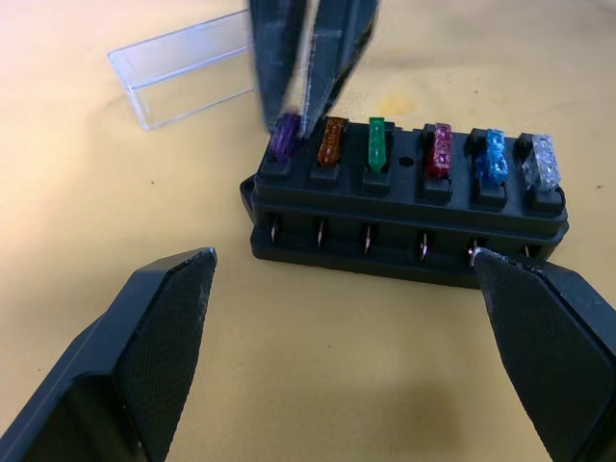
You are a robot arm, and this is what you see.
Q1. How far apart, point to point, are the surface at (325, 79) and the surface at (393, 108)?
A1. 8.3 cm.

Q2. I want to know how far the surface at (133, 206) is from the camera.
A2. 15.4 cm.

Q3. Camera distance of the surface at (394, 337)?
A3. 11.7 cm.

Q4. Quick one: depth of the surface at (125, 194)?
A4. 15.8 cm.

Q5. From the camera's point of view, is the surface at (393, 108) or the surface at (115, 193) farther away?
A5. The surface at (393, 108).

